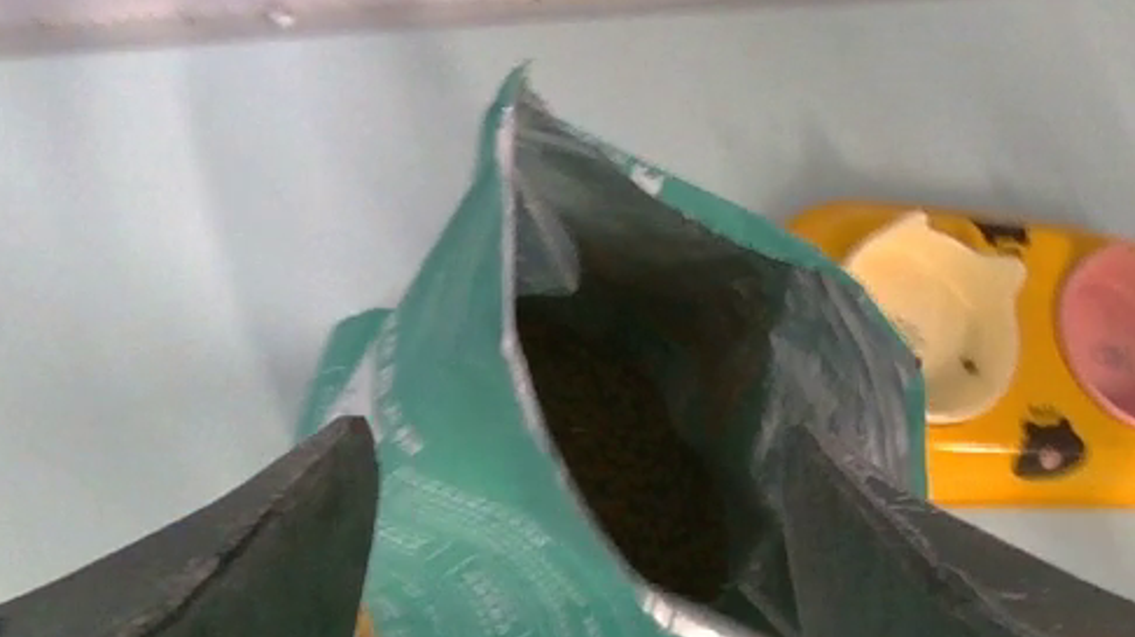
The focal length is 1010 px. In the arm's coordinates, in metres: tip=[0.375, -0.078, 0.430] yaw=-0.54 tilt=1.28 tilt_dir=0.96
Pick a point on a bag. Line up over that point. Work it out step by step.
Bag: pixel (603, 556)
Going straight down, the gripper lands at: (444, 587)
Offset right in the picture ~ 0.025 m
Offset up in the picture ~ -0.005 m (measured in the arm's xy plane; from this camera angle, the point appears above the landing spot)
Picture right, in the arm's axes = (cos(yaw), sin(yaw)) = (cos(-0.54), sin(-0.54)) = (0.858, -0.514)
Picture up, in the arm's axes = (-sin(yaw), cos(yaw)) = (0.514, 0.858)
Move = offset right * picture right + offset up * picture up = 0.025 * (0.858, -0.514) + (-0.005) * (0.514, 0.858) = (0.019, -0.017) m
Target = tip + move = (0.375, -0.078) + (0.019, -0.017) = (0.394, -0.095) m
Length of the move = sqrt(0.019**2 + (-0.017)**2) = 0.025 m
Already lined up (within 0.02 m)? 0.025 >= 0.02, so no
